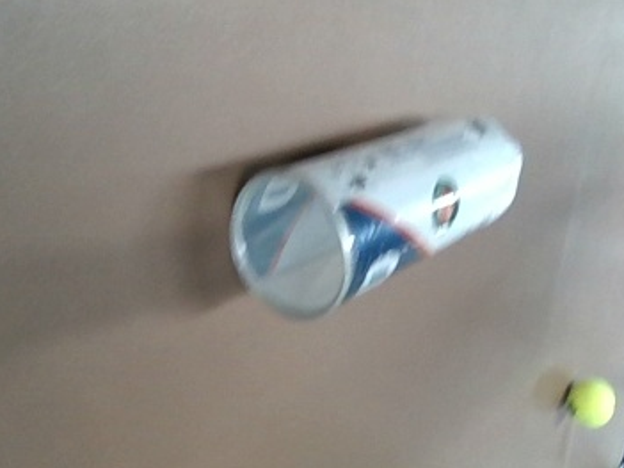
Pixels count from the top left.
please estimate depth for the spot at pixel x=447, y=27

approximately 0.491 meters

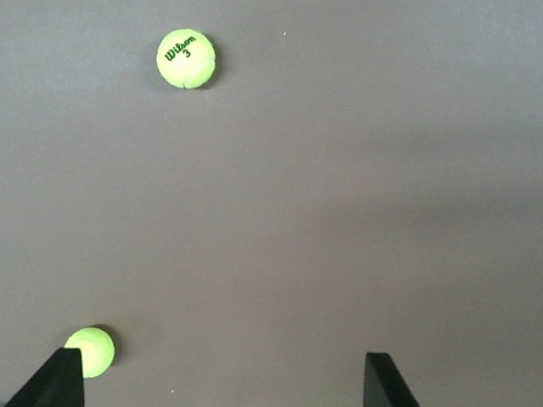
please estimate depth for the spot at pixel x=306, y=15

approximately 0.584 meters

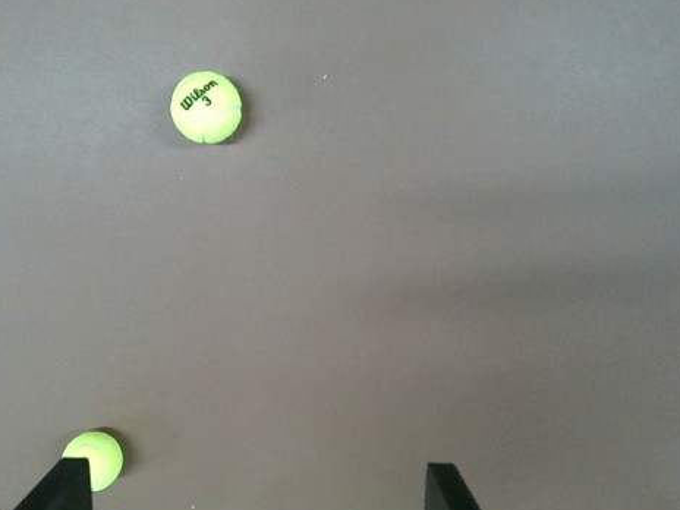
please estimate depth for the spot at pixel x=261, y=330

approximately 0.639 meters

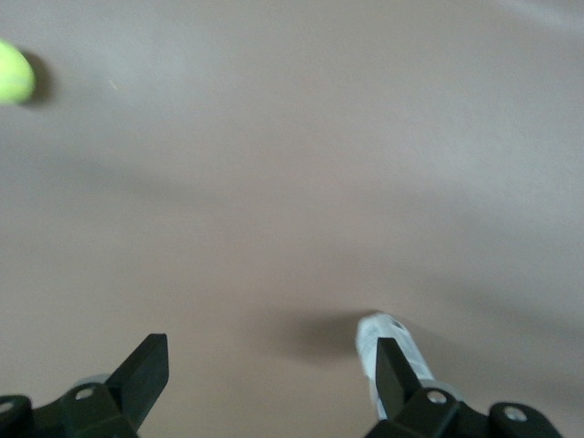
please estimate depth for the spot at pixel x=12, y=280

approximately 0.512 meters

